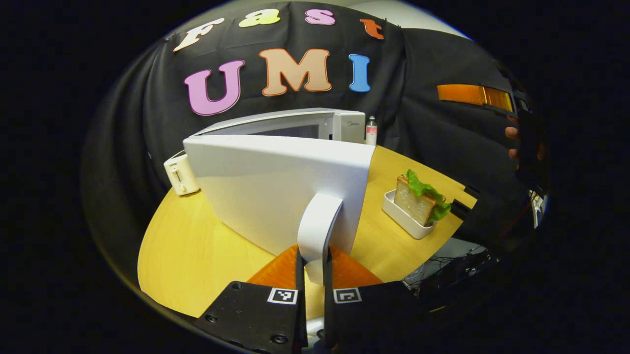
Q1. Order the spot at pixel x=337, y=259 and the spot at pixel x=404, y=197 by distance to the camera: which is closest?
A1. The spot at pixel x=337, y=259

